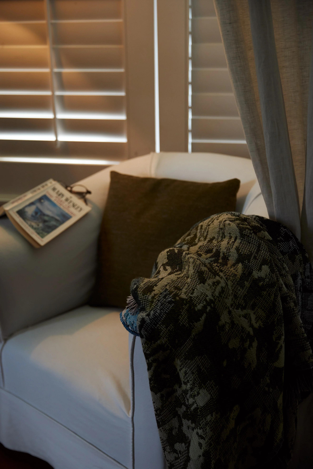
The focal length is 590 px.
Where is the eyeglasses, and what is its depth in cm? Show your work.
Pixel: (78, 191)
Edges: (59, 181), (87, 195)
Span in the image = √((87 - 59)² + (195 - 181)²) = 31 px
Real span ≈ 11.3 cm
Distance from the camera = focal length × real span / span in the image = 590 × 11.3 / 31 = 215.1 cm
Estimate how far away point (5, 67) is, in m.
2.447
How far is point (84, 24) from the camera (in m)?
2.323
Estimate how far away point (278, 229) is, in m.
1.515
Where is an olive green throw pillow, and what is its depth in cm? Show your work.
Pixel: (149, 226)
Edges: (89, 302), (237, 179)
Span in the image = √((237 - 89)² + (302 - 179)²) = 192 px
Real span ≈ 64.9 cm
Distance from the camera = focal length × real span / span in the image = 590 × 64.9 / 192 = 199.4 cm
